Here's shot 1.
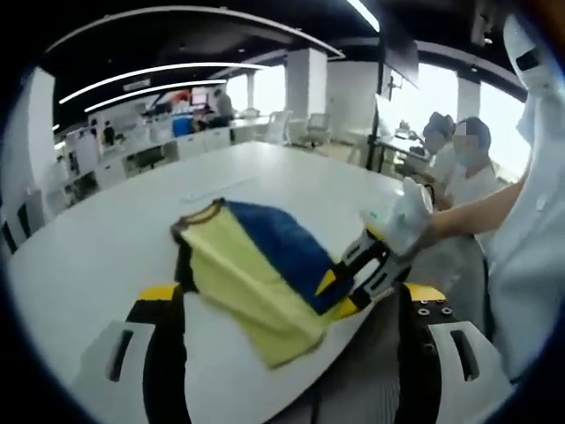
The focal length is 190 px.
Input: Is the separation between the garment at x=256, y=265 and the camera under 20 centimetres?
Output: No.
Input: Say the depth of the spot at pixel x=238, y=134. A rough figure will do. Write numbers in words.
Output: Two hundred ninety-nine centimetres.
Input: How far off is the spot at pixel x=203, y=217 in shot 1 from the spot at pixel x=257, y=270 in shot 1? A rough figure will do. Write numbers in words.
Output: Twenty-five centimetres.
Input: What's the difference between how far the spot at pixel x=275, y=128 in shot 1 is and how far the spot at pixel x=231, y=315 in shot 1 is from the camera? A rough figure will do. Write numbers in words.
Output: Two hundred twenty-four centimetres.
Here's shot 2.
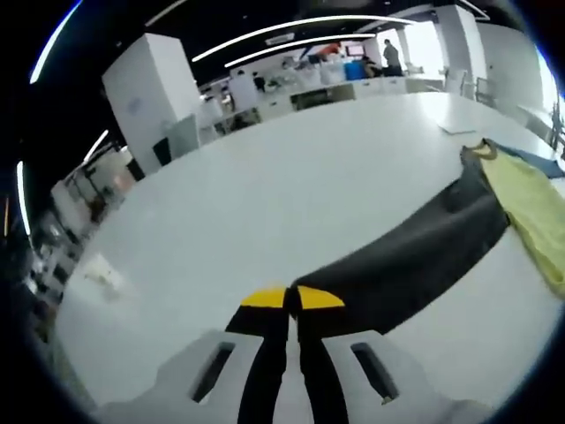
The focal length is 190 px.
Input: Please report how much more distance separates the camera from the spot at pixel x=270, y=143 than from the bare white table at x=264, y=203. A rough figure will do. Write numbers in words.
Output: Twenty-five centimetres.
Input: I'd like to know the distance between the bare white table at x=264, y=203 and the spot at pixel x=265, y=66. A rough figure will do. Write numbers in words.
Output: Eight hundred twenty-eight centimetres.
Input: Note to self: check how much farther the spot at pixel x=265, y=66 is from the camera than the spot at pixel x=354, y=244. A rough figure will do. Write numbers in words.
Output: Five hundred ninety-two centimetres.
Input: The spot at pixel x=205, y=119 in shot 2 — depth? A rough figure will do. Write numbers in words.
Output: Two hundred seven centimetres.
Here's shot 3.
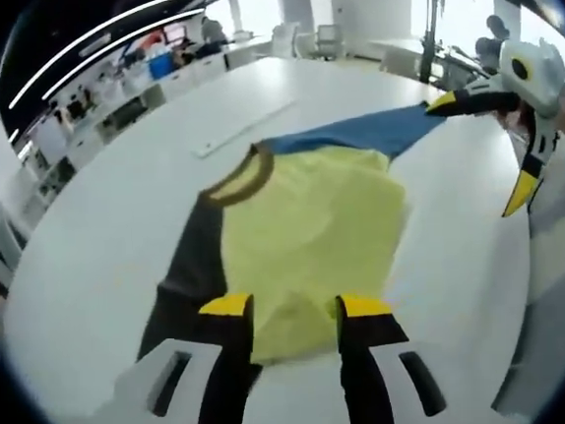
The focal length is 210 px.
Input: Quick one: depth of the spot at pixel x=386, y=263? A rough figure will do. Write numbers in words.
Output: Nineteen centimetres.
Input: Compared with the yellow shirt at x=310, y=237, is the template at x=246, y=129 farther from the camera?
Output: Yes.
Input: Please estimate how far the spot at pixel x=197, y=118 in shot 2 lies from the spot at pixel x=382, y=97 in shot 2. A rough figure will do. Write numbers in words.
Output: Two hundred fifty centimetres.
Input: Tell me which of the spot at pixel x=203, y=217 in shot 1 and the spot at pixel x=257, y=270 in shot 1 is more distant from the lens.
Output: The spot at pixel x=203, y=217 in shot 1.
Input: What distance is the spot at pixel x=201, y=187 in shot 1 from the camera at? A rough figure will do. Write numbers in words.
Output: Sixty-five centimetres.
